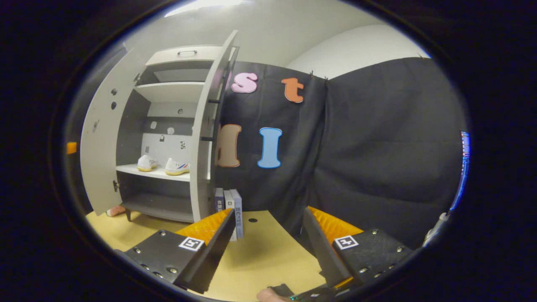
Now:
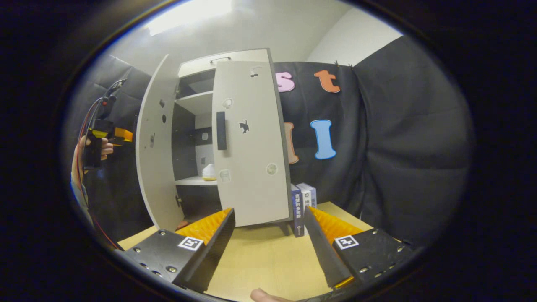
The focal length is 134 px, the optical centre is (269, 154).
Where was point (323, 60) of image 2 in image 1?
[300, 68]
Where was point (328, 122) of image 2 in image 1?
[279, 132]
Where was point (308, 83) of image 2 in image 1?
[271, 88]
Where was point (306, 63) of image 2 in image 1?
[279, 68]
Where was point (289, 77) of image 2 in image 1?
[254, 79]
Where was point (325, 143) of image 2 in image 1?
[271, 152]
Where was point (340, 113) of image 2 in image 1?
[294, 124]
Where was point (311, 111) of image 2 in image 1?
[264, 117]
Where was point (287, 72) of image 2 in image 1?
[254, 73]
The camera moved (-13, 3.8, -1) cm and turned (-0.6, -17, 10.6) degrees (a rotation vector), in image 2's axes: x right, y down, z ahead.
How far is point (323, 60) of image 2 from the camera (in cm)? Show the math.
Same point in image 1: (300, 68)
Lens distortion: too large to triangulate
Estimated depth ≈ 134.7 cm
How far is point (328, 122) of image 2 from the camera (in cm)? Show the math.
Same point in image 1: (279, 132)
Lens distortion: too large to triangulate
Estimated depth ≈ 89.8 cm
